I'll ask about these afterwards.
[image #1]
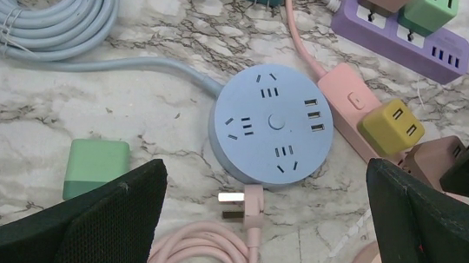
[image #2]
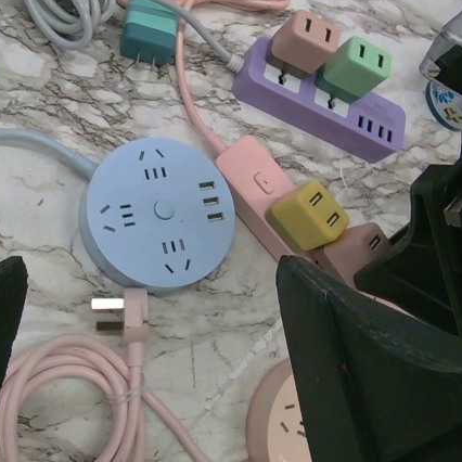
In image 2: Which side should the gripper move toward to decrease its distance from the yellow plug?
right
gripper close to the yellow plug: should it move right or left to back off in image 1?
left
